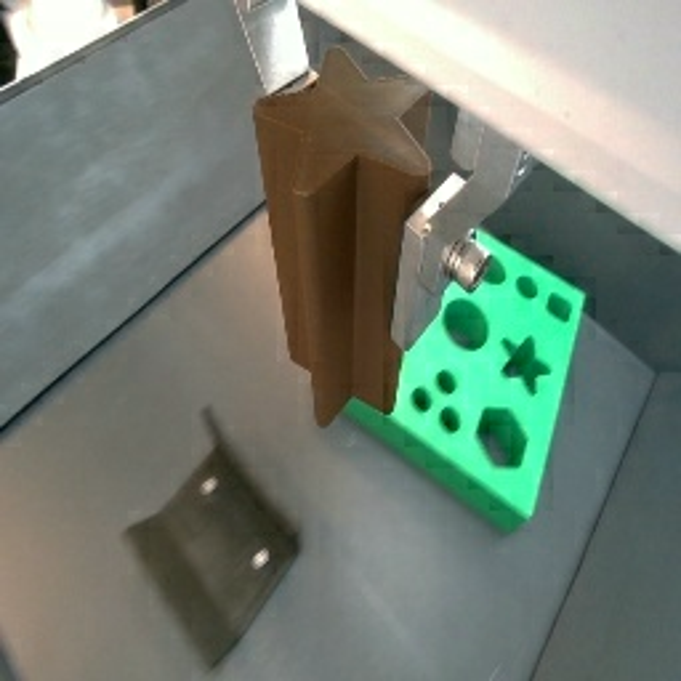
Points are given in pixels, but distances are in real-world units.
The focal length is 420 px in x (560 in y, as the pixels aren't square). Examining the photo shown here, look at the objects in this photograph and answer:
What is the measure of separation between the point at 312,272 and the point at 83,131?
469 millimetres

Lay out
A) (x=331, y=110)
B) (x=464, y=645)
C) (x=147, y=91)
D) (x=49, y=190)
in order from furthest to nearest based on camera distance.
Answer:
(x=147, y=91) → (x=49, y=190) → (x=464, y=645) → (x=331, y=110)

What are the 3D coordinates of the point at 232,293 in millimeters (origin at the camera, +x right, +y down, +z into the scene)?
(-126, -44, 521)

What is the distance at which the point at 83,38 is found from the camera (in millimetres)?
749

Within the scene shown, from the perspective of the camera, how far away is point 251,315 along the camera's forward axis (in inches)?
20.08

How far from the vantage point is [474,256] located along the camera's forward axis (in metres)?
0.103

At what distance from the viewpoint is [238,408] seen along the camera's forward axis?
18.19 inches

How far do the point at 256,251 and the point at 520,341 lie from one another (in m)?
0.334

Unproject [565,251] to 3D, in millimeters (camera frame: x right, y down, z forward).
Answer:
(297, -85, 527)

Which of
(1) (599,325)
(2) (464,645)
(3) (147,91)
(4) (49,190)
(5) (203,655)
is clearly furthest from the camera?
(1) (599,325)

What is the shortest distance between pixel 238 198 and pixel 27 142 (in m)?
0.233

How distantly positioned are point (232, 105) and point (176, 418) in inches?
12.57

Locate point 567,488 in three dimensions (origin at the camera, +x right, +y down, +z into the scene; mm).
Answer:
(255, 120, 446)

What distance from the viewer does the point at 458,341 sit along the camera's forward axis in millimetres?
505

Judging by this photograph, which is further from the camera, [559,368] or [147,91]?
[147,91]

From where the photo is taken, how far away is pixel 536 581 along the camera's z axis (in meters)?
0.406

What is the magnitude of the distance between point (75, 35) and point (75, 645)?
76.6 cm

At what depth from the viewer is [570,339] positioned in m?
0.462

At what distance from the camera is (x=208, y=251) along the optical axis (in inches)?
21.48

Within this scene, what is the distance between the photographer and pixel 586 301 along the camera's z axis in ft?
1.747

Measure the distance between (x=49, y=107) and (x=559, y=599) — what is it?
0.654 m

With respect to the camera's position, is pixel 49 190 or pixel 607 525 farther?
pixel 49 190

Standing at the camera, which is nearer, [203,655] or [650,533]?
[203,655]
